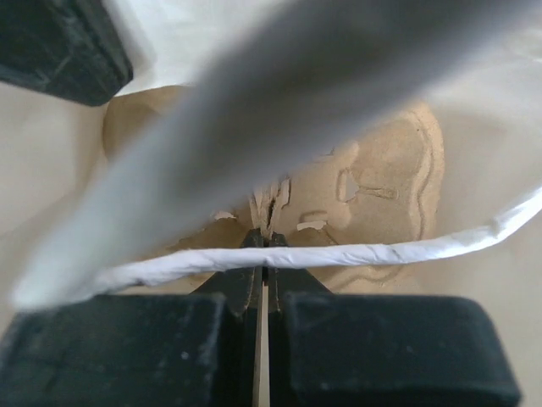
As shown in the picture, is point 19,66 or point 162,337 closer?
point 162,337

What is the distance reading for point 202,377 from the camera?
32 mm

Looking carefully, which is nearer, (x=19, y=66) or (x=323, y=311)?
(x=323, y=311)

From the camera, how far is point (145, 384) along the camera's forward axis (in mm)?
30

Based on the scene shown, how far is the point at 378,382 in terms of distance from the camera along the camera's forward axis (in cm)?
3.0

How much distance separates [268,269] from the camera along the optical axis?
0.100 meters

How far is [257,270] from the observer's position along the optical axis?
0.324 feet

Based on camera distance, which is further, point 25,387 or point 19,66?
point 19,66

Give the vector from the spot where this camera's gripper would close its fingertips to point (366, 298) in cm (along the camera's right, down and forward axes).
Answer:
(1.3, -0.8, -11.4)

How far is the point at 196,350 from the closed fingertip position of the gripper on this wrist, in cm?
11.8

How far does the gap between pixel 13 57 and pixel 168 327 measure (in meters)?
0.052

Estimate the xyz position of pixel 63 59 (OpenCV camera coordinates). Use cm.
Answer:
(-3.6, -2.5, 5.6)

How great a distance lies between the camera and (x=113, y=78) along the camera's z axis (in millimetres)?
64

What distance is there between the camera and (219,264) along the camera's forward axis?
102 mm

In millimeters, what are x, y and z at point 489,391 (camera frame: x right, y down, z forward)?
(19, 17, 29)

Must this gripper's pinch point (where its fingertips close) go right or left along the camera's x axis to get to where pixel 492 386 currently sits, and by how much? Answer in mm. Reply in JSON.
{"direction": "right", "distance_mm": 23}

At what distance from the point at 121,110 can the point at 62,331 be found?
0.154 metres

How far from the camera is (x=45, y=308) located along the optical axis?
0.034 m

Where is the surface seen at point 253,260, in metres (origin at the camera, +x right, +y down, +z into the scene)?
(-0.006, 0.018, 0.105)

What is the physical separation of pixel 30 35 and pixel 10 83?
13mm

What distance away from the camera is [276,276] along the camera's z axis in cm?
9.4

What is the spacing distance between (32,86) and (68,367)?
5.3 centimetres
